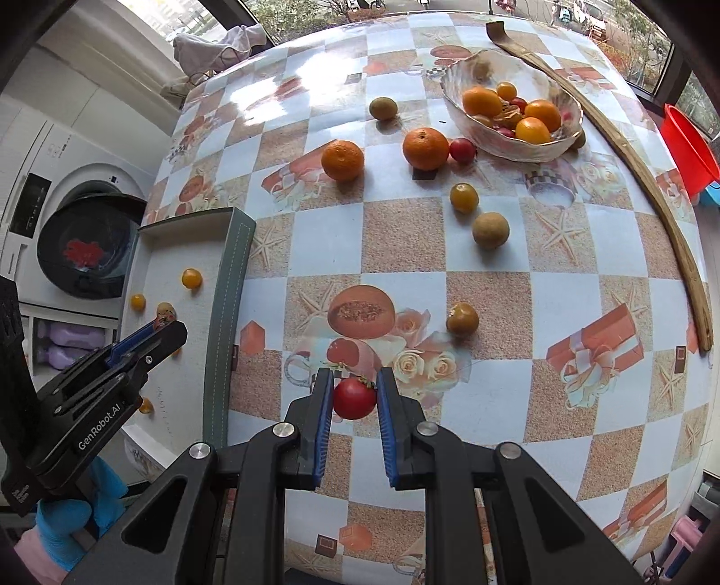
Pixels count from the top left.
**Question:** Estimate the true distance between the tray at (230, 288) and point (510, 100). Reply in plain English.
**Answer:** I get 12.4 inches.

